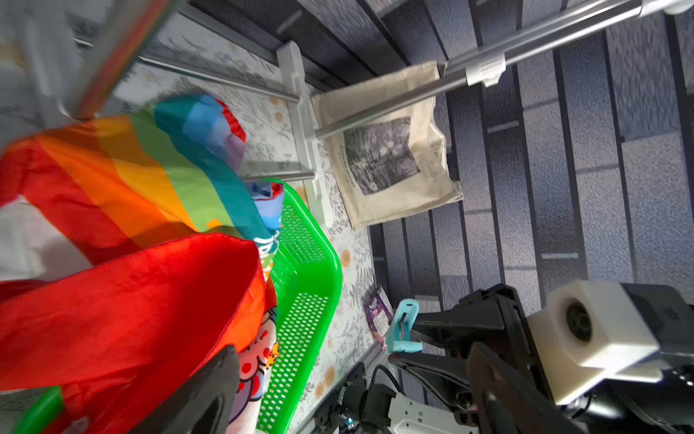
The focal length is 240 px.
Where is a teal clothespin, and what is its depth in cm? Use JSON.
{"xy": [398, 344], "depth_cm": 16.6}
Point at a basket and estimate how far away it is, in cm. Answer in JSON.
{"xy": [307, 272], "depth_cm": 50.5}
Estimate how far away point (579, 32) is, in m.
0.306
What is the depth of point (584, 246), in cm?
57.5
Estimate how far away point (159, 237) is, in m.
0.244
